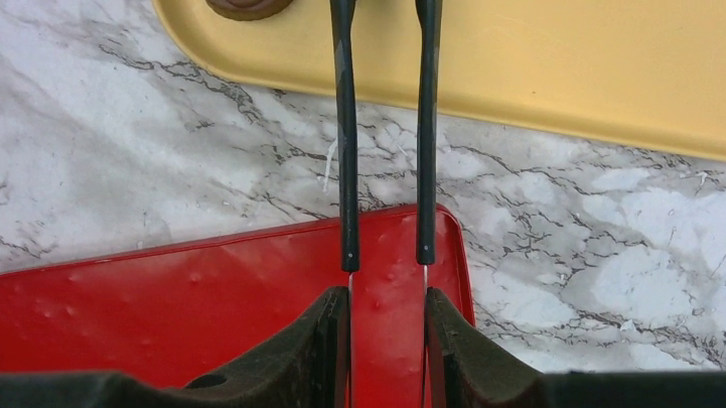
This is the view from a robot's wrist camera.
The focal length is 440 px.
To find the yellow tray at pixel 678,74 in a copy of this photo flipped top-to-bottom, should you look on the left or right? right
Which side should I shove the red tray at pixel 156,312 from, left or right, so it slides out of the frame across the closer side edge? right
